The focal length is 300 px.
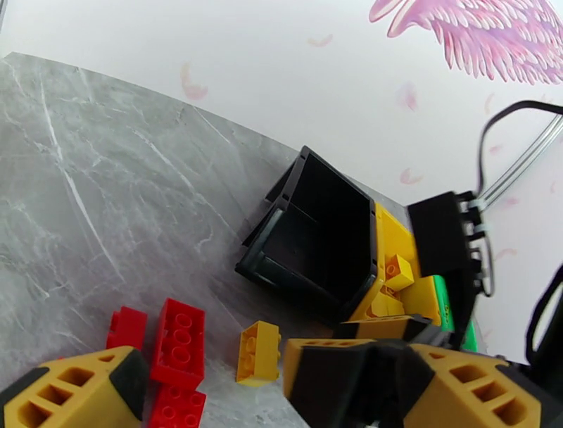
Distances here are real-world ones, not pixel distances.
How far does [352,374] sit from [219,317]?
0.484 feet

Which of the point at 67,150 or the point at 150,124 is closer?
the point at 67,150

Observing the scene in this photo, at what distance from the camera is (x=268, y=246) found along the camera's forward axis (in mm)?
327

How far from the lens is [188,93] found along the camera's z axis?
41.2cm

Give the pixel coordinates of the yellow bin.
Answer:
[405, 239]

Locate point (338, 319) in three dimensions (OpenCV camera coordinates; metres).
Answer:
(0.064, 0.095, 0.269)

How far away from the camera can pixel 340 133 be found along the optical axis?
506mm

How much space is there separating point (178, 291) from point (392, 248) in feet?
0.99

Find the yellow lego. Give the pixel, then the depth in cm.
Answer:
[257, 351], 20.8 cm

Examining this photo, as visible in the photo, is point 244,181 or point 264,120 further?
point 264,120

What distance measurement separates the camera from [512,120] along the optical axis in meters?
0.49

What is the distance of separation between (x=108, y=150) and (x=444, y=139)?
610 mm

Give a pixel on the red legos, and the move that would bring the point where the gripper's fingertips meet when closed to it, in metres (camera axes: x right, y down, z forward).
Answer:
(179,330), offset (-0.067, 0.027, 0.097)

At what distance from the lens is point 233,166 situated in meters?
0.39

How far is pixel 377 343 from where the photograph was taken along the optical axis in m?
0.13

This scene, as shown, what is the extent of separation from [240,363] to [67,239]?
0.18 m

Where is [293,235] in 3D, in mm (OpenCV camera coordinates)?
(26, 18, 365)

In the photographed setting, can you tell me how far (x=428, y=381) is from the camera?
69 millimetres

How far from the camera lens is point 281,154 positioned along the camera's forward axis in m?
0.48

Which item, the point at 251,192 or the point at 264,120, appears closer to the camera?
the point at 251,192
